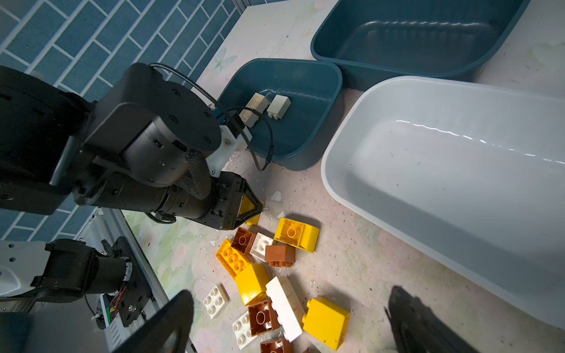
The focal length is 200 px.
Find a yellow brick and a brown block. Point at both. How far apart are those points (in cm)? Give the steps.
Yellow brick: pixel (326, 319), depth: about 21.0 cm
Brown block: pixel (279, 254), depth: about 26.1 cm
Difference in the image plane: about 6.9 cm
Depth difference = 26.1 - 21.0 = 5.1 cm
Straight-line distance = sqrt(difference in the image plane^2 + depth difference^2) = sqrt(6.9^2 + 5.1^2) = 8.6 cm
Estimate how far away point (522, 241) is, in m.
0.19
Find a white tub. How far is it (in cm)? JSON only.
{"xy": [444, 159], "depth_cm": 24.1}
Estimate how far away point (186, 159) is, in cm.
14.3
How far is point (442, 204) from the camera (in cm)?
22.7
